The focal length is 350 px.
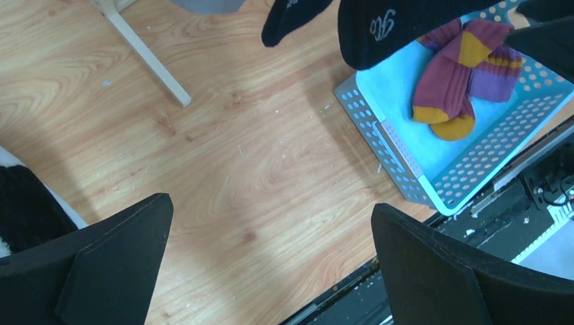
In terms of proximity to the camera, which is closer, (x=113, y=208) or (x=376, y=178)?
(x=113, y=208)

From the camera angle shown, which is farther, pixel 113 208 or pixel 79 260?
pixel 113 208

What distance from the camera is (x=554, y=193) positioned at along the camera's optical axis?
586 mm

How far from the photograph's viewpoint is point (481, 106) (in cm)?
55.0

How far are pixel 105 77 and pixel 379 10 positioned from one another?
12.75 inches

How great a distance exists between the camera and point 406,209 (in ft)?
1.662

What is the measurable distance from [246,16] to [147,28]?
0.404 feet

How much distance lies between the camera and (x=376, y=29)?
20.0cm

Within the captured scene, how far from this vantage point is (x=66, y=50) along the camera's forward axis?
1.238ft

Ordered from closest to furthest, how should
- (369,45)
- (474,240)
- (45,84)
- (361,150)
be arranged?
(369,45) < (45,84) < (361,150) < (474,240)

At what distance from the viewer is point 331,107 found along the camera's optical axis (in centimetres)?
47.7

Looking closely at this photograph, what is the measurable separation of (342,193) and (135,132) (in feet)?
0.894

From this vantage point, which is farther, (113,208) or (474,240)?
(474,240)

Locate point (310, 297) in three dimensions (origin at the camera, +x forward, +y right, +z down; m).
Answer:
(0.458, 0.030, 0.176)

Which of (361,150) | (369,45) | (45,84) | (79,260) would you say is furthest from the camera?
(361,150)

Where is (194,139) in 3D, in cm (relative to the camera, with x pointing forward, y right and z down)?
(41.8, -11.2, -2.8)

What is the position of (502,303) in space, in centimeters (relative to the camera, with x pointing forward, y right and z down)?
(6.6, 4.0, 2.6)

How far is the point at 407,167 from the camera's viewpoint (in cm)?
41.6

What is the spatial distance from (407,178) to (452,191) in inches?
2.63

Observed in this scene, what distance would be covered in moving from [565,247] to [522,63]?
0.316 metres

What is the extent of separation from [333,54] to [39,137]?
0.372 meters

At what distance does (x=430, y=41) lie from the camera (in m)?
0.510

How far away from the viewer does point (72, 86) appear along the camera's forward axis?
14.90 inches
